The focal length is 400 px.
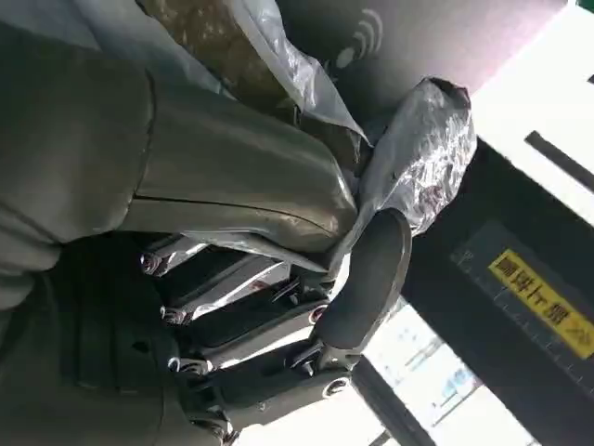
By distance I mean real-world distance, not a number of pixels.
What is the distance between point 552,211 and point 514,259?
5.1 centimetres

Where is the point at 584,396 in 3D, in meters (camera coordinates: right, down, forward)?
(0.215, 0.130, 0.287)

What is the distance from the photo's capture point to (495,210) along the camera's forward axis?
13.37 inches

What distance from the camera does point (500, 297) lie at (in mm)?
323

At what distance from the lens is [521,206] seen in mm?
333

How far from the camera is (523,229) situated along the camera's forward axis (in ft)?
1.077

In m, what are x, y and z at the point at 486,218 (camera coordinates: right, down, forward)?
(0.165, -0.004, 0.341)

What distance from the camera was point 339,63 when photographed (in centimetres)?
22.5

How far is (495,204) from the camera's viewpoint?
0.341 m

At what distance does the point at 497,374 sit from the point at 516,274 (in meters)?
0.083

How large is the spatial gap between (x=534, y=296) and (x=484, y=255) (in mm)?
50

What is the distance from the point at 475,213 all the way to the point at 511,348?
11.6 centimetres

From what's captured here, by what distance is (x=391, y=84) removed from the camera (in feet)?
0.901

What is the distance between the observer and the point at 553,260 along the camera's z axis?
31.4 cm
